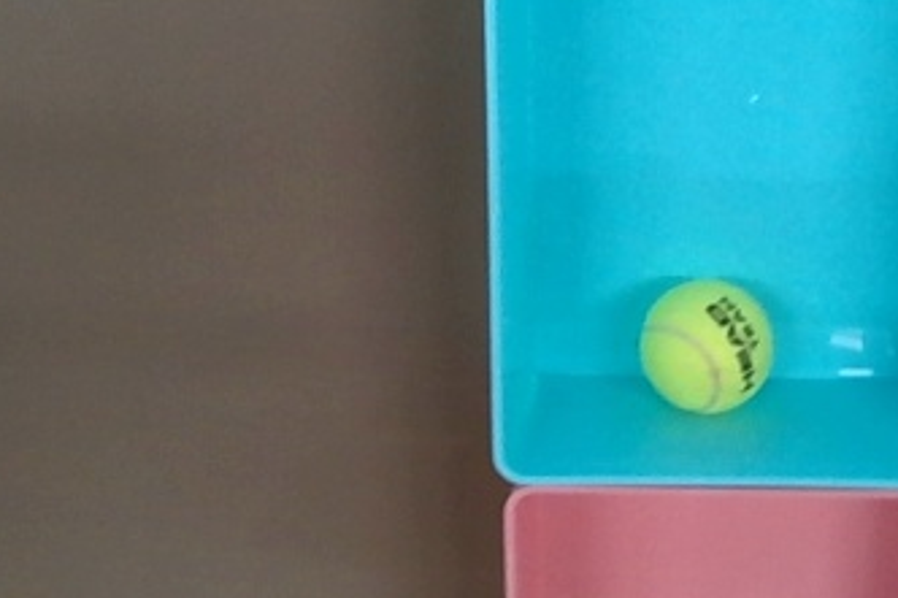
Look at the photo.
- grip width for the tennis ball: 65 mm.
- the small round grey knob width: Small round grey knob not visible.
